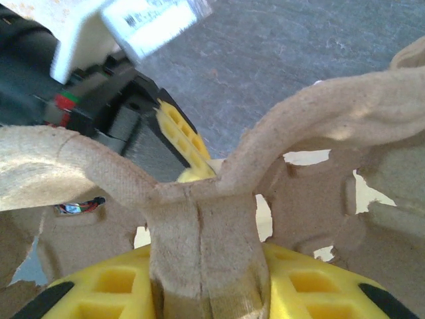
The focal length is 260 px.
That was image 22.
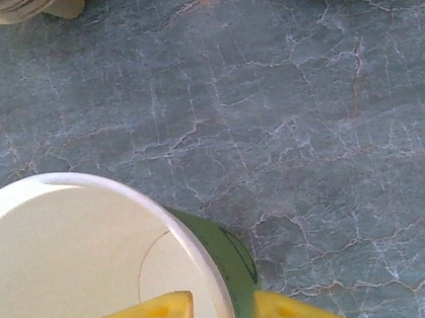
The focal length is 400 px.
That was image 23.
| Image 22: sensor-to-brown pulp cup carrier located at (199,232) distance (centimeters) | 6.2 |
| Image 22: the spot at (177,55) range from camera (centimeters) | 57.3 |
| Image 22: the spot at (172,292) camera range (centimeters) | 6.1 |
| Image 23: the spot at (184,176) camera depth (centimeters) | 20.5 |
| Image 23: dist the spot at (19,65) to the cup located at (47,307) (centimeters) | 16.9 |
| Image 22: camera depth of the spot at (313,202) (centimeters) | 9.6 |
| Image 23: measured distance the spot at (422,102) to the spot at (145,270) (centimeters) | 14.7 |
